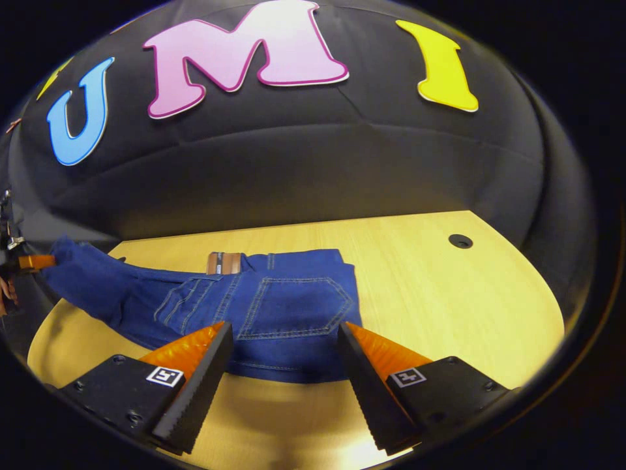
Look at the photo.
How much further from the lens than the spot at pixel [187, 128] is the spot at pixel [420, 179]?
14.7 cm, approximately.
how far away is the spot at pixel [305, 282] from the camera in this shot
The camera is 28.0 cm from the spot at pixel [305, 282].
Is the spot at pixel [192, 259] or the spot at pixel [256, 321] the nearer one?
The spot at pixel [256, 321], it seems.
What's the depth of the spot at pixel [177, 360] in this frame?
It's about 7.3 cm away.
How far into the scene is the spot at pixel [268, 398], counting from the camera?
The camera is 14.6 cm from the spot at pixel [268, 398].
